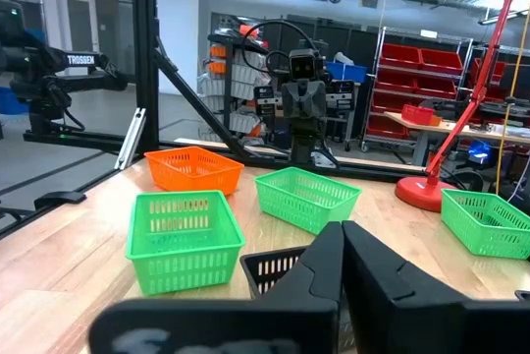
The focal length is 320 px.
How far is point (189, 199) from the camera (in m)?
0.43
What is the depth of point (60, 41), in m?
3.82
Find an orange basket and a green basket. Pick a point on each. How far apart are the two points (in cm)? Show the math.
Orange basket: pixel (185, 177), depth ≈ 49.4 cm
Green basket: pixel (185, 239), depth ≈ 41.8 cm
Difference in the image plane ≈ 8.7 cm
Depth difference = 49.4 - 41.8 = 7.6 cm
Straight-line distance = sqrt(difference in the image plane^2 + depth difference^2) = sqrt(8.7^2 + 7.6^2) = 11.6 cm
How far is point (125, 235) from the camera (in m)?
0.41
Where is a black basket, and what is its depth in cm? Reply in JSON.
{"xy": [266, 265], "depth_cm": 32.2}
